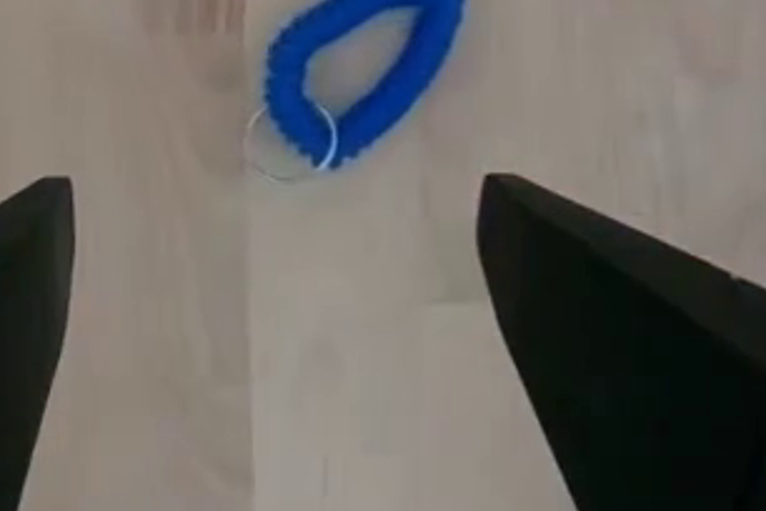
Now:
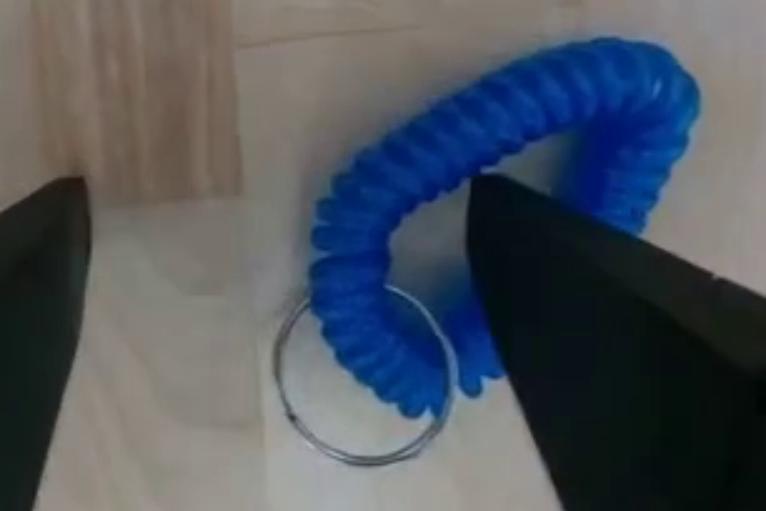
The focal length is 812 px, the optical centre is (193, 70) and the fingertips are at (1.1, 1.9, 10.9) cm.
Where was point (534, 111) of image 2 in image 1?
out of view
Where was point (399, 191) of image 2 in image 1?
[312, 39]
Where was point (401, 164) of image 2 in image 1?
[314, 24]
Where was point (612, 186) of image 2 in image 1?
[422, 40]
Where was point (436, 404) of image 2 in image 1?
[325, 155]
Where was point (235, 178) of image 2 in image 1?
[238, 24]
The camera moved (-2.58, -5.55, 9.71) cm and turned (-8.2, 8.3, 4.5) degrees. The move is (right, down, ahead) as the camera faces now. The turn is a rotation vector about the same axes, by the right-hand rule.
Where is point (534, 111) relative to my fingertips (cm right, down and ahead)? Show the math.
In image 1: out of view, so can't triangulate
Estimated depth ≈ 9.7 cm
Right of the camera = (x − centre x) × depth ÷ focal length = (534 − 193) × 9.7 ÷ 812 = 4.1 cm
Down from the camera = (y − centre y) × depth ÷ focal length = (111 − 70) × 9.7 ÷ 812 = 0.5 cm
From the fingertips = (right, down, depth) − fingertips = (4.1, 0.5, 9.7) − (1.1, 1.9, 10.9) = (3.0, -1.4, -1.2) cm
If I closed now, would that point be between the fingertips? maybe
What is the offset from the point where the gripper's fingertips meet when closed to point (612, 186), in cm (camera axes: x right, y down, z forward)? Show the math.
In image 1: (422, 40)
Lens distortion: small
Without the rotation = (422, 40) rotated by (8.2, -8.3, -4.5) degrees = (294, -88)
Disparity in x = 294 − 612 = -318 px
Pixels from centre = 294 − 193 = 101 px
Depth = (focal length × move right − pixels from centre × move ahead) ÷ disparity = (812 × (-2.58) − 101 × 9.71) ÷ (-318) = (-2094.96 − 980.71) ÷ (-318) = -3075.67 ÷ (-318) = 9.7 cm
Right of the camera = (x − centre x) × depth ÷ focal length = (612 − 193) × 9.7 ÷ 812 = 5.0 cm
Down from the camera = (y − centre y) × depth ÷ focal length = (186 − 70) × 9.7 ÷ 812 = 1.4 cm
From the fingertips = (right, down, depth) − fingertips = (5.0, 1.4, 9.7) − (1.1, 1.9, 10.9) = (3.9, -0.5, -1.2) cm
If I closed now, would that point be between the fingertips? maybe
